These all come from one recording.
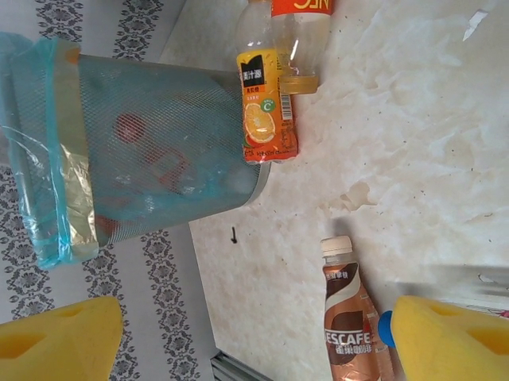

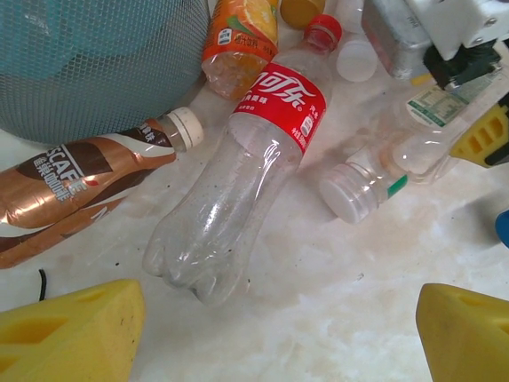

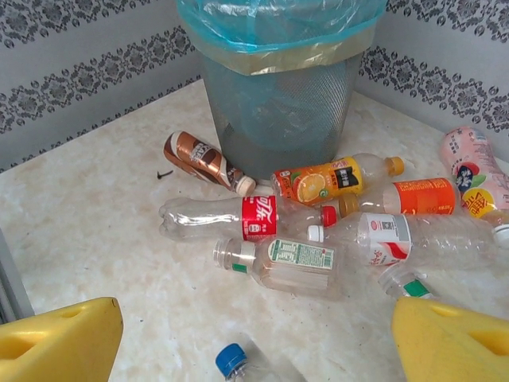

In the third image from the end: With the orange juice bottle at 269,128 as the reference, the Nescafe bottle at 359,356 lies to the right in the picture.
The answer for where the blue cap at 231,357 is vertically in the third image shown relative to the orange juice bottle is down.
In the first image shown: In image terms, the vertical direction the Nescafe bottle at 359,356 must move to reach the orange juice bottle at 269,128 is up.
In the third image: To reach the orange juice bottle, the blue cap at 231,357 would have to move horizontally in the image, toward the right.
